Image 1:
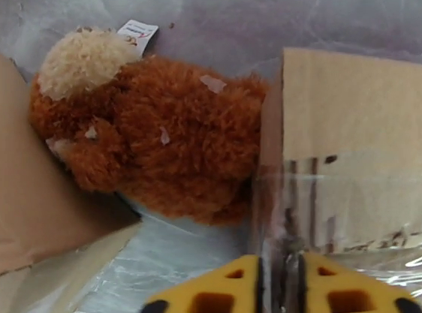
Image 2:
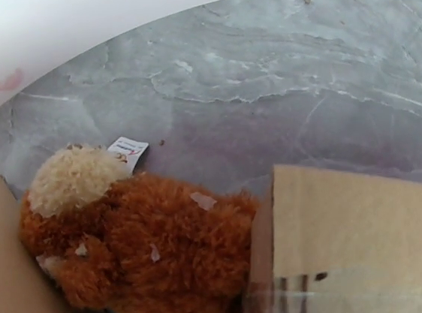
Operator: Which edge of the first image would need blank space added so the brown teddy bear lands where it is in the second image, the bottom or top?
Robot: Top.
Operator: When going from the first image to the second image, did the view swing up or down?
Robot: Up.
